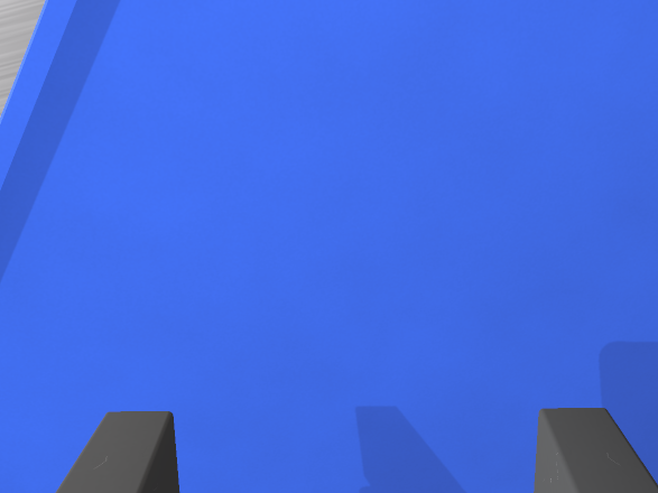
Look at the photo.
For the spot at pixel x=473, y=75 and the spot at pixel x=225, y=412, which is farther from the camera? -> The spot at pixel x=225, y=412
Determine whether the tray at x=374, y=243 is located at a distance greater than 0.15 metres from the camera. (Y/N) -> Y
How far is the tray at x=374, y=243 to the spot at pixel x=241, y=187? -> Around 0.037 metres
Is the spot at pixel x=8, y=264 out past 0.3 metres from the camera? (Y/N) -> N
